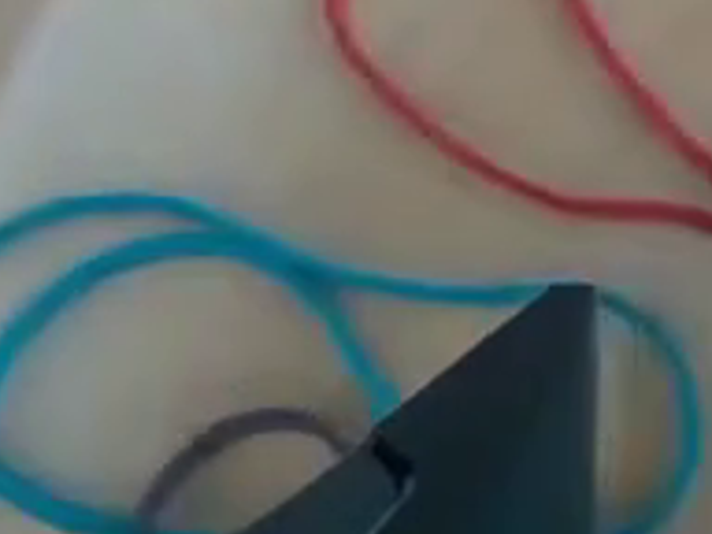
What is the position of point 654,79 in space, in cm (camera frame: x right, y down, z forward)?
(3.4, -2.2, 13.7)

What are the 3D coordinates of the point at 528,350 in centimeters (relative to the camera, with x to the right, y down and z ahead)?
(1.3, 0.6, 9.0)

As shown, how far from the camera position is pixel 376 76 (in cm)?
14.6

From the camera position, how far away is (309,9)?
0.151 meters

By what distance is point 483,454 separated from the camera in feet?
0.244

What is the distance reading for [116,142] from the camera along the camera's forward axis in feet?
0.510

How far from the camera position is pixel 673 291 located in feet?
0.435

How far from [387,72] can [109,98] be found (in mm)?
34

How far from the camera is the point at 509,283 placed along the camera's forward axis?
5.45 inches

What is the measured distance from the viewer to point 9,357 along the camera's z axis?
15.5 cm

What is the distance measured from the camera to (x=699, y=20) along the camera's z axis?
13.6cm

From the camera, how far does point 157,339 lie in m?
0.150

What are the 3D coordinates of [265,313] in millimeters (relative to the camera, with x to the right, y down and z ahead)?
(-10, 5, 147)
